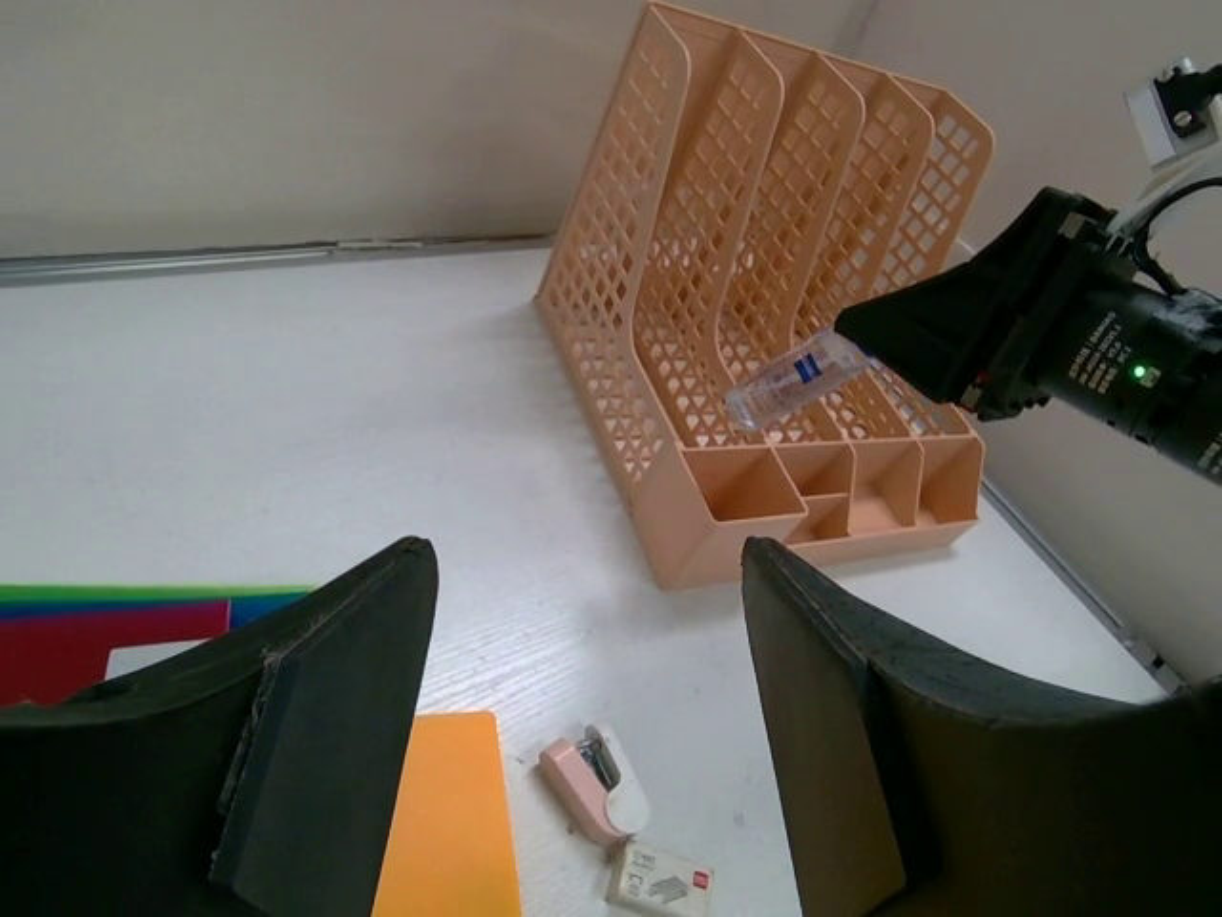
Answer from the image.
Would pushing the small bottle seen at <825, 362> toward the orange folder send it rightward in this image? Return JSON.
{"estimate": "no"}

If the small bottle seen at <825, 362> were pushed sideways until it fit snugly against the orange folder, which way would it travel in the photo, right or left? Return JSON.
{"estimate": "left"}

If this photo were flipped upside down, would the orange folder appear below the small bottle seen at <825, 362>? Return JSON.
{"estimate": "no"}

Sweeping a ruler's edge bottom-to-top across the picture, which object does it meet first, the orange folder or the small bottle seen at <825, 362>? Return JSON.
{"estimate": "the orange folder"}

